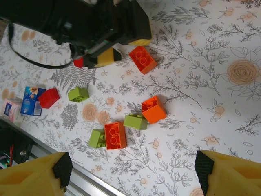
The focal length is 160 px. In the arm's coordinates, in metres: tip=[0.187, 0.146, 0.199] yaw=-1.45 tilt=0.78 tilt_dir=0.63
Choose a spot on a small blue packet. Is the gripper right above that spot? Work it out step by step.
Small blue packet: at (32, 100)
Where the gripper would land: (182, 142)
Gap right in the image ≈ -0.356 m
Gap up in the image ≈ 0.102 m
Image right, in the arm's axes = (cos(yaw), sin(yaw)) = (cos(-1.45), sin(-1.45)) = (0.121, -0.993)
Image up, in the arm's axes = (-sin(yaw), cos(yaw)) = (0.993, 0.121)
Move = gap right × image right + gap up × image up = -0.356 × (0.121, -0.993) + 0.102 × (0.993, 0.121) = (0.058, 0.366) m
Target = tip + move = (0.187, 0.146) + (0.058, 0.366) = (0.245, 0.512) m
Length of the move = √(0.058² + 0.366²) = 0.371 m
Lined up (within 0.02 m)? 0.371 ≥ 0.02, so no
